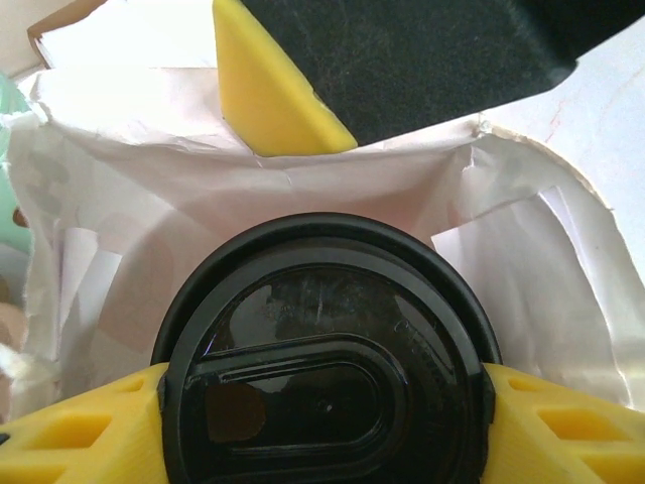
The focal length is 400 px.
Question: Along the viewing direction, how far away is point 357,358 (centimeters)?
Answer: 8.5 centimeters

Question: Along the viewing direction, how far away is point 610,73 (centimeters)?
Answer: 43.0 centimeters

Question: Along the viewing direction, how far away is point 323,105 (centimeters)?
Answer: 6.9 centimeters

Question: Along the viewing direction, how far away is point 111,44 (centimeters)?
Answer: 40.3 centimeters

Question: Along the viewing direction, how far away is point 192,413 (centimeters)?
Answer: 8.2 centimeters

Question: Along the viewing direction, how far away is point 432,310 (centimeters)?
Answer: 8.6 centimeters

